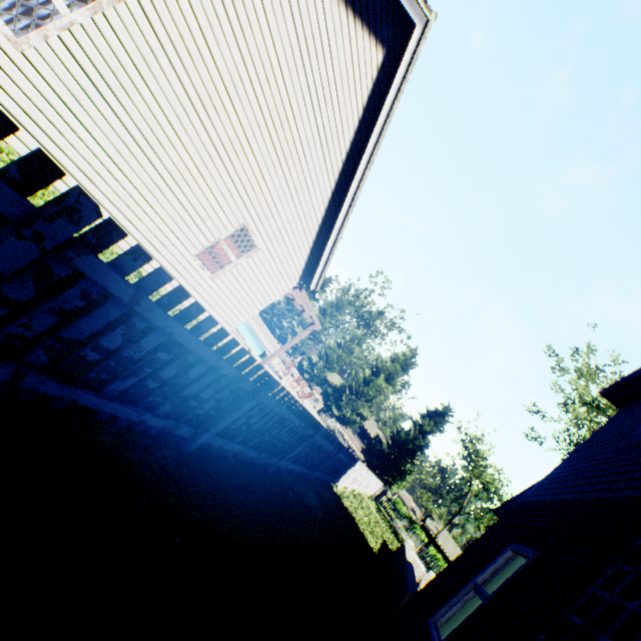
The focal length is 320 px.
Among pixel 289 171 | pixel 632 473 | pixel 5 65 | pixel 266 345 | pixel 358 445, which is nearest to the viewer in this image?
pixel 632 473

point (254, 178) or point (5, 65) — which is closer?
point (5, 65)

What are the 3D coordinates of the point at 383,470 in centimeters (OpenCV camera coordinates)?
(632, 1513, 3238)

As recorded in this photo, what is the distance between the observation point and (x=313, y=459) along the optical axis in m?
7.48

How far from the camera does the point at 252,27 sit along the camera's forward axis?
534 cm

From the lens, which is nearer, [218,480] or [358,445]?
[218,480]

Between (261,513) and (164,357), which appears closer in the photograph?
(164,357)

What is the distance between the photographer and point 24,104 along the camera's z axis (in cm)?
448

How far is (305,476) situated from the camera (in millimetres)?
8094

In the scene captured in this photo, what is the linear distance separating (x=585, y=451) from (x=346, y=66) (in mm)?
8915

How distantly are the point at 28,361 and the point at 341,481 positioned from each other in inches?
460

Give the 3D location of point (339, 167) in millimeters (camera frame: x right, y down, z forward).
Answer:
(477, -3928, 8242)

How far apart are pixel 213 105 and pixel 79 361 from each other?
5.52 meters

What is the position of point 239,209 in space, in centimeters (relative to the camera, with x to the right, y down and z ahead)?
(-187, -257, 745)

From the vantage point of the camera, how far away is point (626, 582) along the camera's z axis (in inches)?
87.0

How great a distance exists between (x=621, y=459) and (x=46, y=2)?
9809 millimetres

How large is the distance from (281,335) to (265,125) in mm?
34523

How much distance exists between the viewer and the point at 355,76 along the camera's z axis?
6.88 metres

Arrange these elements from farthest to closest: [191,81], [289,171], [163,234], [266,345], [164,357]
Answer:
[266,345] → [289,171] → [163,234] → [191,81] → [164,357]

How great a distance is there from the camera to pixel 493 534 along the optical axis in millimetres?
5695

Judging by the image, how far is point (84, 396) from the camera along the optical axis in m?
2.30

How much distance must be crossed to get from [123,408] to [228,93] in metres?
5.75

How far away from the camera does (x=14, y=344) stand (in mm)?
1812
